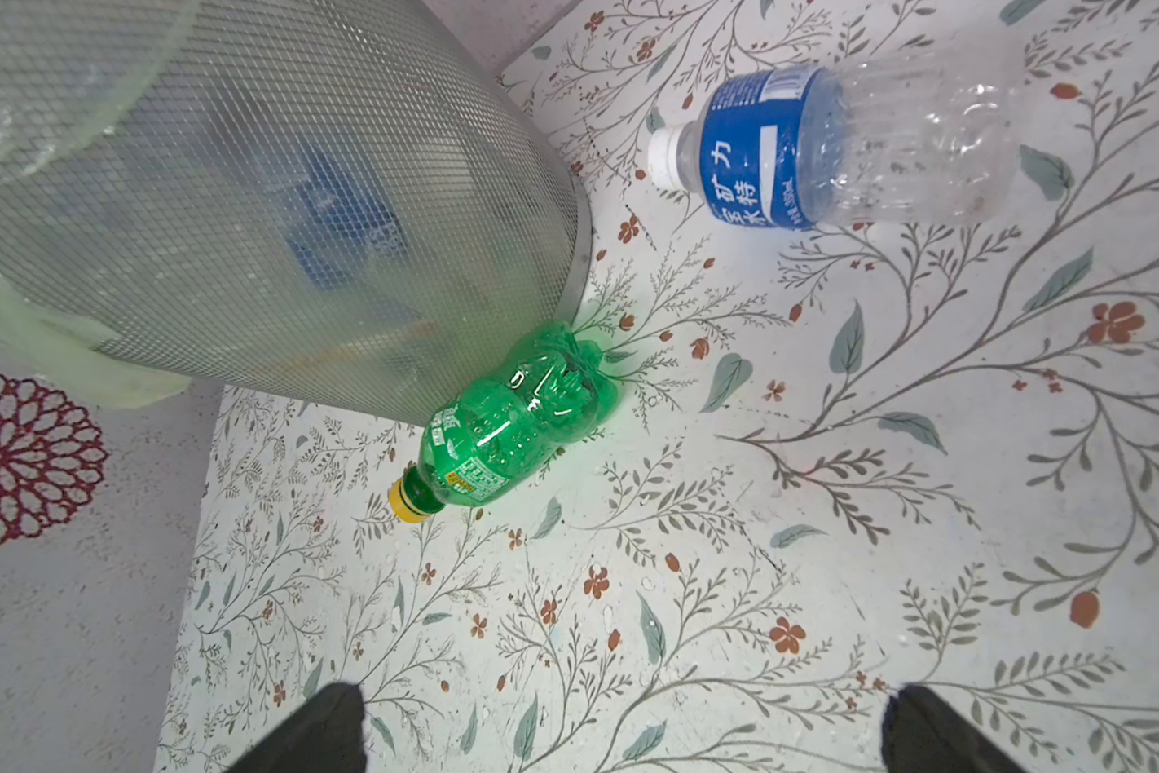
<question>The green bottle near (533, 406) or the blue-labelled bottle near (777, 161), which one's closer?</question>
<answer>blue-labelled bottle</answer>
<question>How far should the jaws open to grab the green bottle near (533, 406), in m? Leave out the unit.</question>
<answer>0.06</answer>
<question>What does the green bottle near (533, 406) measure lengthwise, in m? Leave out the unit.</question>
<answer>0.16</answer>
